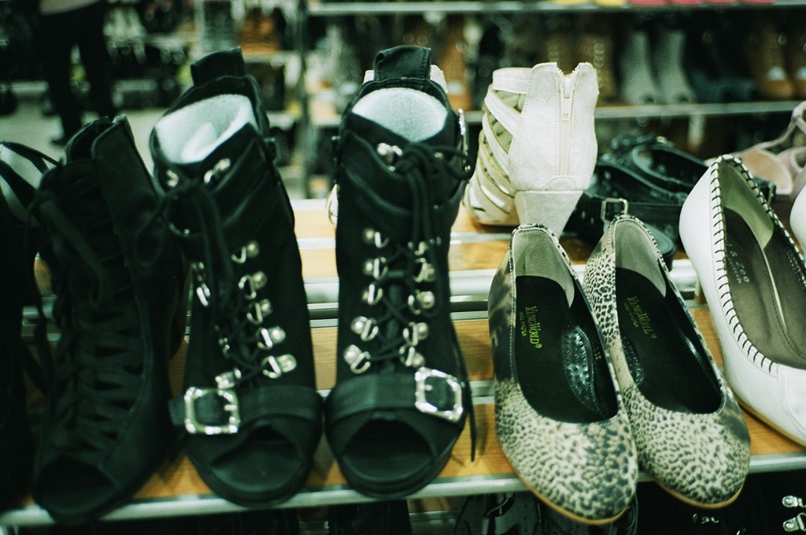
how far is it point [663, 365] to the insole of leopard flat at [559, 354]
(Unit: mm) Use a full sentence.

distance from point [663, 365] to the insole of leopard flat at [559, 354] is roughly 66 millimetres

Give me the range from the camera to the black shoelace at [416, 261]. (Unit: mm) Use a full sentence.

The distance from the camera to the black shoelace at [416, 261] is 396 millimetres.

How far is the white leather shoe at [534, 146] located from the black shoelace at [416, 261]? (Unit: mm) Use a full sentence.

The black shoelace at [416, 261] lies at a distance from the white leather shoe at [534, 146] of about 185 millimetres.

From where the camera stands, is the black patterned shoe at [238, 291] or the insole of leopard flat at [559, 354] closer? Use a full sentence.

Comparing the black patterned shoe at [238, 291] and the insole of leopard flat at [559, 354], the smaller distance from the camera belongs to the black patterned shoe.

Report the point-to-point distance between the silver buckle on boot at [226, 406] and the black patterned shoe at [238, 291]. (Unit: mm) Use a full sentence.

The segment joining the silver buckle on boot at [226, 406] and the black patterned shoe at [238, 291] has a length of 61 millimetres.

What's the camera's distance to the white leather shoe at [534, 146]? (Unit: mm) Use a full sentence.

The estimated depth of the white leather shoe at [534, 146] from the camera is 535 millimetres.

